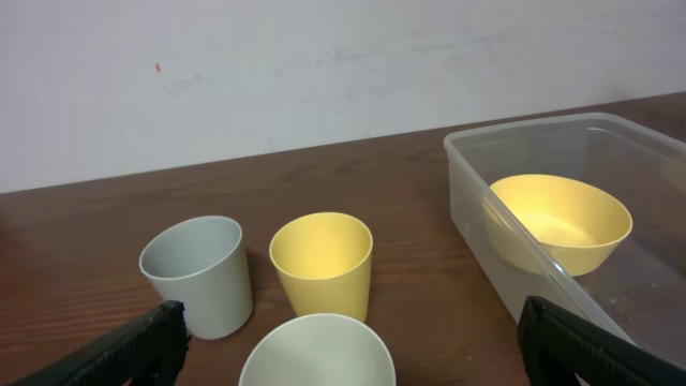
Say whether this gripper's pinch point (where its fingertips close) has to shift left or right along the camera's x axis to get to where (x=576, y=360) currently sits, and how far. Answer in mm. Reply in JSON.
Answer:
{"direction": "right", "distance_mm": 43}

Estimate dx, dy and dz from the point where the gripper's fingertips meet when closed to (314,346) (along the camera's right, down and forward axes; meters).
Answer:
(-0.018, 0.059, 0.115)

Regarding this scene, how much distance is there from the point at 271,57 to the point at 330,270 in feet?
1.15

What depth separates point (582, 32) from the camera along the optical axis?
0.55m

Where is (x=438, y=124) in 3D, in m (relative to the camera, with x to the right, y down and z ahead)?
(0.161, -0.119, 0.602)

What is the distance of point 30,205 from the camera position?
52.7 cm

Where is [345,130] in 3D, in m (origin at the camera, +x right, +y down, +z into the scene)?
(0.000, -0.107, 0.585)

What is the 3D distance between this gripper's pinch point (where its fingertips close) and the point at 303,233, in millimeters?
196

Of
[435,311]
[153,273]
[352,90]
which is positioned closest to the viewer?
[153,273]

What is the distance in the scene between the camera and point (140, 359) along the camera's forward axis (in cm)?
7.6

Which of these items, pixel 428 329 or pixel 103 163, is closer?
pixel 428 329

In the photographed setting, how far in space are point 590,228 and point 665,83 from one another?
48.9 cm

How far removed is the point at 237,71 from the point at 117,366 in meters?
0.51

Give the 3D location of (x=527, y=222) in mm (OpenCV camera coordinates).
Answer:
(193, 30, 366)

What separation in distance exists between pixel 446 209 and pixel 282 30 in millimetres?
338

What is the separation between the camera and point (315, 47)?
1.685ft

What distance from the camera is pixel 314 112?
56.4 centimetres

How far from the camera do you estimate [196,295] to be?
0.25m

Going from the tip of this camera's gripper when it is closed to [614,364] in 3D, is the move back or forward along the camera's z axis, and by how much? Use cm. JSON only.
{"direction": "back", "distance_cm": 3.8}

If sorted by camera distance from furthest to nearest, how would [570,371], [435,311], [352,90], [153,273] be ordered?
[352,90] → [435,311] → [153,273] → [570,371]

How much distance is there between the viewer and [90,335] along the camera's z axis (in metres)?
0.31

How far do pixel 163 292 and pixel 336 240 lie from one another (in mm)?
135

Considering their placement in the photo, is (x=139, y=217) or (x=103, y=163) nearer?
(x=139, y=217)

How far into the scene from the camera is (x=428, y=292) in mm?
314

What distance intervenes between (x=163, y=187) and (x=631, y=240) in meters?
0.60

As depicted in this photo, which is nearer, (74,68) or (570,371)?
(570,371)

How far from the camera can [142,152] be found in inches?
22.23
